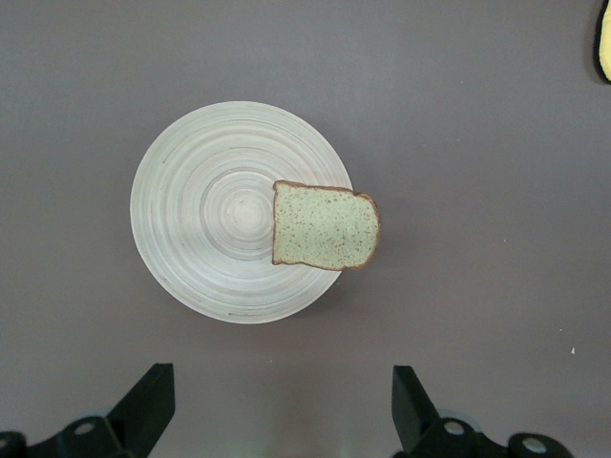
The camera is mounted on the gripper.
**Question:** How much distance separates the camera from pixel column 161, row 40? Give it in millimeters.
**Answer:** Pixel column 161, row 40 has a depth from the camera of 476 mm.

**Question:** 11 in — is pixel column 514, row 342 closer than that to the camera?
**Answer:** no

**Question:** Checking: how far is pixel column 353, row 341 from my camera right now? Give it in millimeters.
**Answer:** Along the camera's viewing axis, pixel column 353, row 341 is 577 mm out.

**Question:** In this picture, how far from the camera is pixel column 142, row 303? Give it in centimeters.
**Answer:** The camera sees pixel column 142, row 303 at a depth of 55.6 cm.

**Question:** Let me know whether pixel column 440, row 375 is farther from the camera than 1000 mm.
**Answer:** no

